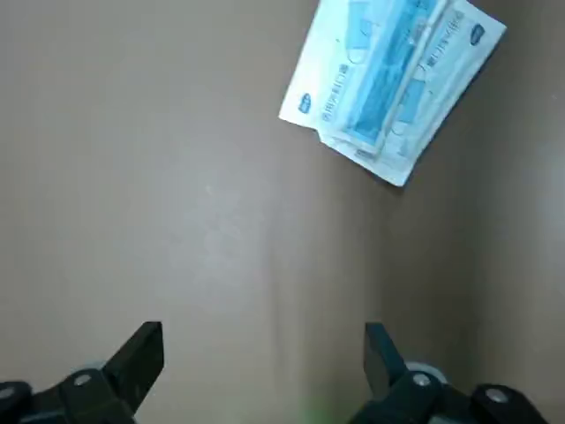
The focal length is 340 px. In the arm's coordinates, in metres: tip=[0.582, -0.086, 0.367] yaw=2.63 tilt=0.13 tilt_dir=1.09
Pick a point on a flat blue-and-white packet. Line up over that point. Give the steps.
Flat blue-and-white packet: at (387, 84)
Where the gripper would land: (281, 186)
Offset right in the picture ≈ 0.140 m
Offset up in the picture ≈ 0.141 m
Picture right, in the arm's axes = (cos(yaw), sin(yaw)) = (cos(2.63), sin(2.63)) = (-0.872, 0.490)
Picture up, in the arm's axes = (-sin(yaw), cos(yaw)) = (-0.490, -0.872)
Move = offset right * picture right + offset up * picture up = 0.140 * (-0.872, 0.490) + 0.141 * (-0.490, -0.872) = (-0.191, -0.054) m
New position = tip + move = (0.582, -0.086) + (-0.191, -0.054) = (0.391, -0.140) m
Distance to move = sqrt((-0.191)^2 + (-0.054)^2) = 0.198 m
Lined up before moving (within 0.02 m)? 0.198 >= 0.02, so no
